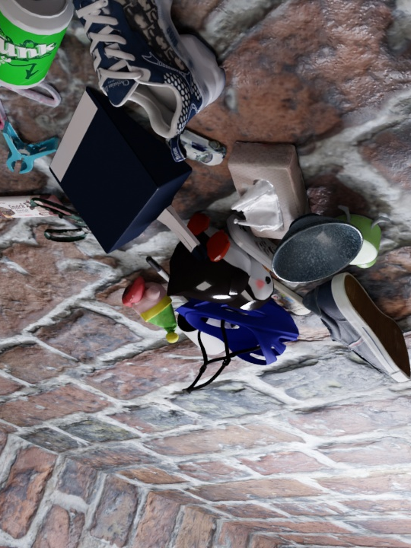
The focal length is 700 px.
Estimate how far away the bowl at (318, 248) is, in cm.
100.9
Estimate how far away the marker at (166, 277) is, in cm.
135.4
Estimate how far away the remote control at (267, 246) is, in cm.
112.3
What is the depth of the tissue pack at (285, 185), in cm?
101.3
